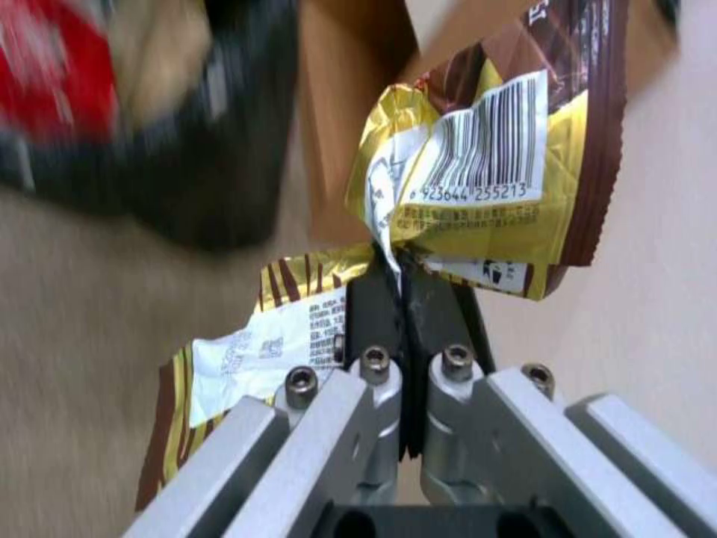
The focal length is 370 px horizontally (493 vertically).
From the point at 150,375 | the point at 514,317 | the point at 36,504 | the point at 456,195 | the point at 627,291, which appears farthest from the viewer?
the point at 514,317

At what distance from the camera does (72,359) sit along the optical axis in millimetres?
326

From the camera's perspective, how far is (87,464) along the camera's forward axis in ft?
1.003

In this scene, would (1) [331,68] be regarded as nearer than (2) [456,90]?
No

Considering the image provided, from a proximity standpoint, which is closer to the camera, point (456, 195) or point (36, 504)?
point (456, 195)

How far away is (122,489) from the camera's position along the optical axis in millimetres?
313

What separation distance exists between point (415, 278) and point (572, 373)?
493mm

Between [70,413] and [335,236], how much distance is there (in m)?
0.351

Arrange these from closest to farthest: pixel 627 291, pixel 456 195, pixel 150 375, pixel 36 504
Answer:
pixel 456 195 → pixel 36 504 → pixel 150 375 → pixel 627 291

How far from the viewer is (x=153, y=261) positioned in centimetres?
40.1

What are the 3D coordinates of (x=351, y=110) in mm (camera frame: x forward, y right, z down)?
(645, -14, -214)

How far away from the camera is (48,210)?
0.359 metres

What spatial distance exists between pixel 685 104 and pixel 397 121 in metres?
0.489

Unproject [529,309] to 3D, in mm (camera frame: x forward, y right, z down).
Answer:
(582, 272, 46)

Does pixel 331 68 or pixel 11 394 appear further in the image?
pixel 331 68

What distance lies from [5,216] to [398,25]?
27.13 inches

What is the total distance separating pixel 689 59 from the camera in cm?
43.1

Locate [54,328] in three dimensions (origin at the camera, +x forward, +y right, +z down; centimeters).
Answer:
(32.7, -27.6, 3.9)

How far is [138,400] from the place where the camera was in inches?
13.55

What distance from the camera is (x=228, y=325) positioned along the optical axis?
1.425ft

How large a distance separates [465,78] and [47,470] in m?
0.373

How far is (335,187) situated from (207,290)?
0.217 meters

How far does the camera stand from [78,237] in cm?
36.6
